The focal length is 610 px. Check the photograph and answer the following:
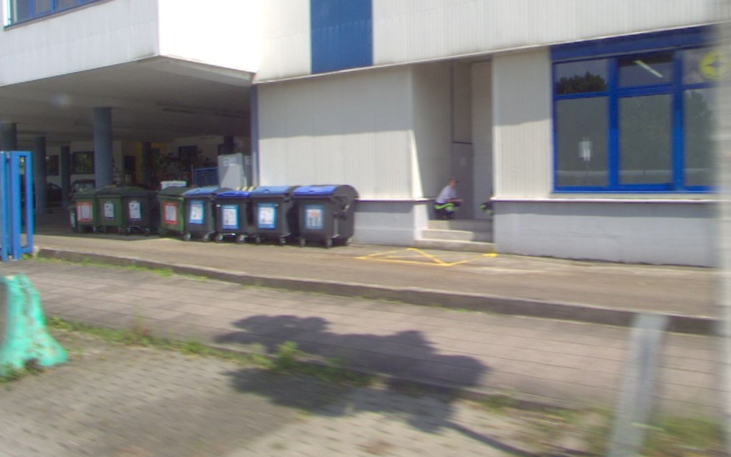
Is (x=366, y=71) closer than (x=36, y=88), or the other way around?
(x=366, y=71)

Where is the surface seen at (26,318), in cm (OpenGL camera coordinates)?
(-280, -71, -553)

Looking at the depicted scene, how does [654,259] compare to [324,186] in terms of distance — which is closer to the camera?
[654,259]

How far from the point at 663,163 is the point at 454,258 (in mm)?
4424

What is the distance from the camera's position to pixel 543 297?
7949mm

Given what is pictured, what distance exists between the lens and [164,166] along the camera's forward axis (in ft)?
144

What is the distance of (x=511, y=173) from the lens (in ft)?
41.6

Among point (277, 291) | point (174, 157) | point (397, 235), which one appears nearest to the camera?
point (277, 291)

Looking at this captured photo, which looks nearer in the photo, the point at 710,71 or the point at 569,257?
the point at 710,71

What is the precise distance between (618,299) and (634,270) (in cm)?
336

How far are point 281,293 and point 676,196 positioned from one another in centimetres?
742

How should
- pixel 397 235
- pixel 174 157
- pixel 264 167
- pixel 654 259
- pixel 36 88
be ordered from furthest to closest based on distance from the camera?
pixel 174 157, pixel 36 88, pixel 264 167, pixel 397 235, pixel 654 259

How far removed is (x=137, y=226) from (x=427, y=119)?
32.7 ft

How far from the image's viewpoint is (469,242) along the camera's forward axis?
13.4 meters

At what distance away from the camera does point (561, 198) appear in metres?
12.0

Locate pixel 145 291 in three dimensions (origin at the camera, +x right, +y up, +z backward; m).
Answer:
(-2.81, -0.77, -8.39)

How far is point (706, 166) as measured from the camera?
10.4 meters

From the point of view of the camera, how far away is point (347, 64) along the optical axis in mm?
14831

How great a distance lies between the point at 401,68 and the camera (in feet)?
46.8

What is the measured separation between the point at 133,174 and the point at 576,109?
122 ft

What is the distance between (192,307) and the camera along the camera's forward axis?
24.0 ft

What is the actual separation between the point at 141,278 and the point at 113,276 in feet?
2.16

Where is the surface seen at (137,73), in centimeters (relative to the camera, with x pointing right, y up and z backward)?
(-620, 409, -1744)
